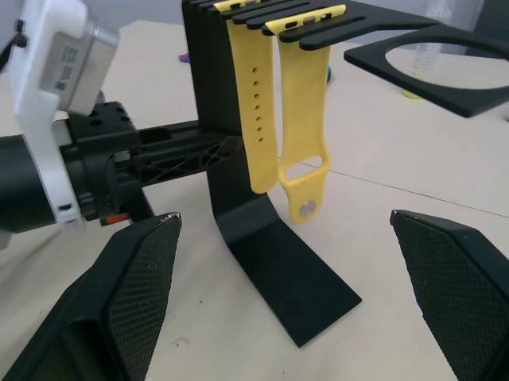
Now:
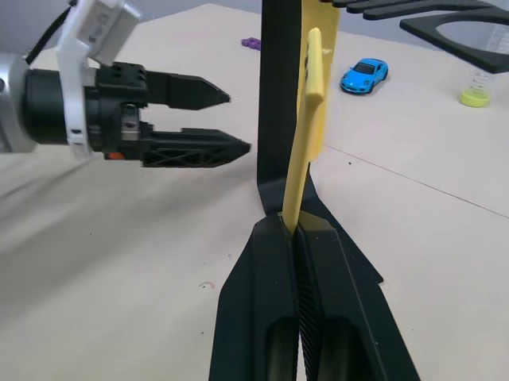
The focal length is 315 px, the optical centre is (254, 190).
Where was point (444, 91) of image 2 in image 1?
[387, 86]
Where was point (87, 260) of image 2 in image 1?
hidden
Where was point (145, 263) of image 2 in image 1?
hidden
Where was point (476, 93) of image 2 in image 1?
hidden
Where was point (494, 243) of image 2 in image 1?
hidden
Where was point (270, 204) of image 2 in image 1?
[233, 235]
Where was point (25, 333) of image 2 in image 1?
out of view
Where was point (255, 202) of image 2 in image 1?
[219, 234]
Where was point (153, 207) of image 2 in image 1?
hidden
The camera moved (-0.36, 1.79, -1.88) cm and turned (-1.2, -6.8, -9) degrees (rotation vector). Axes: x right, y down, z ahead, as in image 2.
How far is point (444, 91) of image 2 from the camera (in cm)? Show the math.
In image 1: (387, 86)
Lens distortion: small
Without the rotation = (387, 86) rotated by (1.2, 6.8, 9) degrees = (451, 99)
Shift in y = 99 - 91 = 8 px, too small to triangulate
Estimated depth ≈ 45.5 cm
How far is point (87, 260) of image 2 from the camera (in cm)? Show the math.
In image 1: hidden, so can't triangulate
Estimated depth ≈ 23.1 cm
